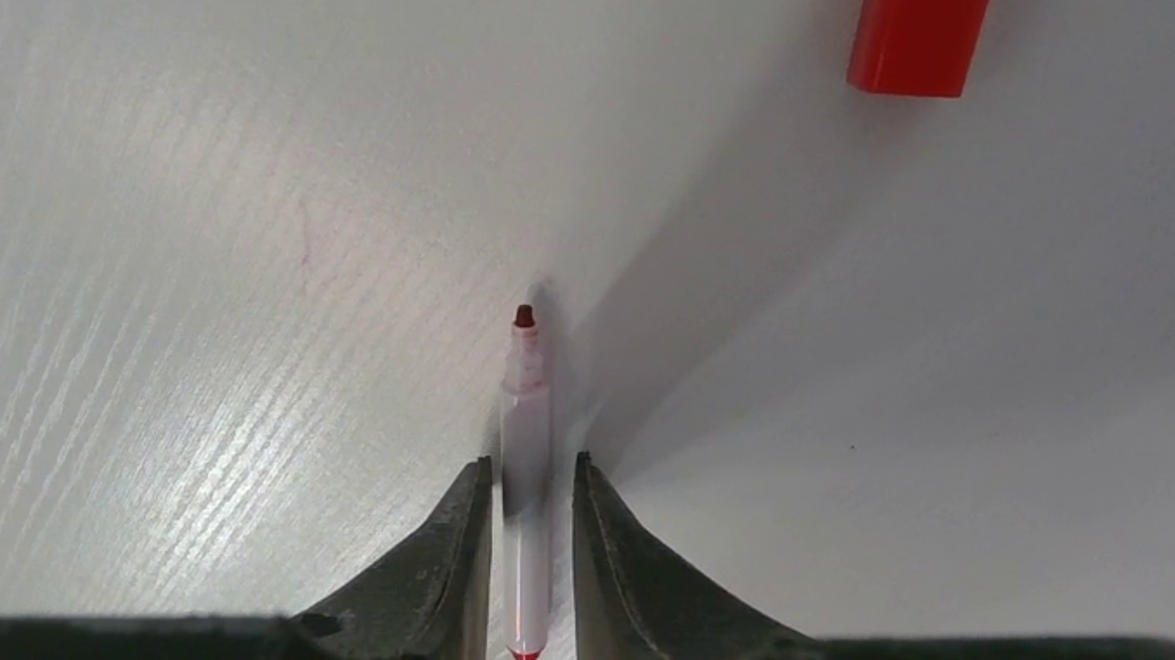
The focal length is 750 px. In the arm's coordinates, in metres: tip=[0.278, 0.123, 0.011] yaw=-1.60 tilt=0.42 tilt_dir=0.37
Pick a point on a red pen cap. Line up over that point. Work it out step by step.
Red pen cap: at (919, 26)
Where the gripper would land: (533, 474)
Gap right in the picture ≈ 0.053 m
Gap up in the picture ≈ 0.083 m
Picture right, in the arm's axes = (cos(yaw), sin(yaw)) = (cos(-1.60), sin(-1.60)) = (-0.029, -1.000)
Picture up, in the arm's axes = (-sin(yaw), cos(yaw)) = (1.000, -0.029)
Move = gap right × picture right + gap up × picture up = 0.053 × (-0.029, -1.000) + 0.083 × (1.000, -0.029) = (0.081, -0.055) m
Target = tip + move = (0.278, 0.123) + (0.081, -0.055) = (0.359, 0.068) m
Distance to move = √(0.081² + (-0.055)²) = 0.098 m
Lined up before moving (within 0.02 m)? 0.098 ≥ 0.02, so no
